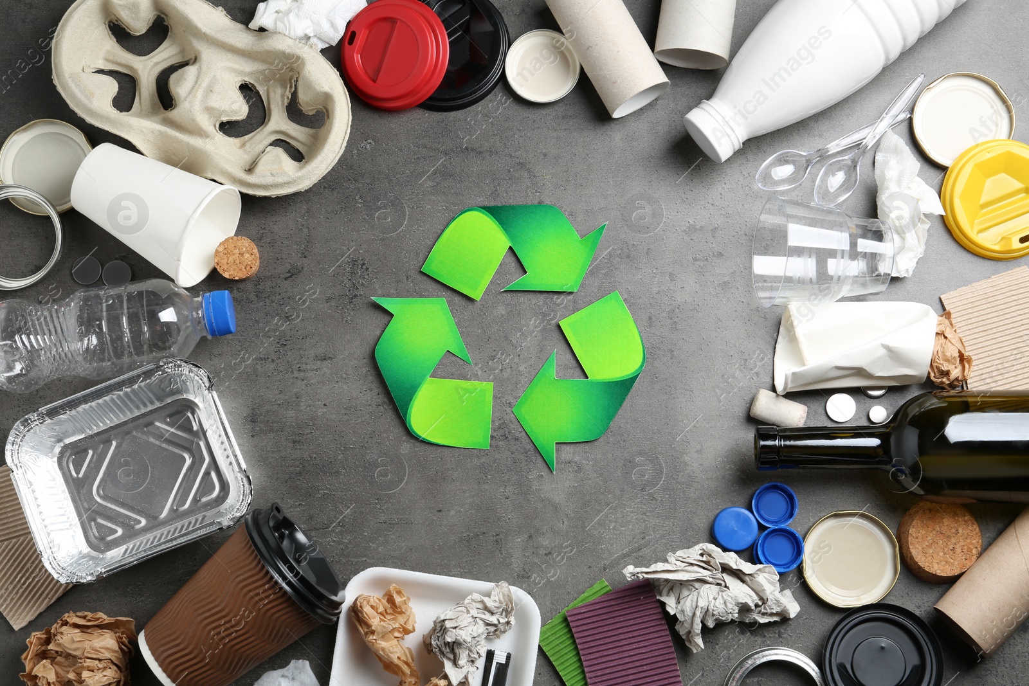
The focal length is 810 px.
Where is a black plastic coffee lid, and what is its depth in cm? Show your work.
Pixel: (296, 562)
Opposite edges: (254, 510), (339, 617)
Size in the image = sqrt((339 - 254)^2 + (617 - 510)^2) = 137 px
Physical size: about 8.6 cm
Depth = focal length * physical size / size in the image = 810 * 8.6 / 137 = 50.8 cm
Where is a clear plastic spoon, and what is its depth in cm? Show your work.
Pixel: (802, 161)
Opposite edges: (757, 182), (910, 112)
Size in the image = sqrt((910 - 757)^2 + (182 - 112)^2) = 168 px
Physical size: about 12.6 cm
Depth = focal length * physical size / size in the image = 810 * 12.6 / 168 = 60.8 cm
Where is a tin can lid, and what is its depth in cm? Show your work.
Pixel: (850, 559)
Opposite edges: (808, 534), (894, 583)
Size in the image = sqrt((894 - 808)^2 + (583 - 534)^2) = 99 px
Physical size: about 7.2 cm
Depth = focal length * physical size / size in the image = 810 * 7.2 / 99 = 58.9 cm
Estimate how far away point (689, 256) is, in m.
0.61
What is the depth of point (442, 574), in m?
0.58
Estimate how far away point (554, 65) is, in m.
0.62
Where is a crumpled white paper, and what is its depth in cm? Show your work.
Pixel: (714, 591)
Opposite edges: (622, 572), (799, 605)
Size in the image = sqrt((799 - 622)^2 + (605 - 572)^2) = 180 px
Physical size: about 12.5 cm
Depth = focal length * physical size / size in the image = 810 * 12.5 / 180 = 56.2 cm
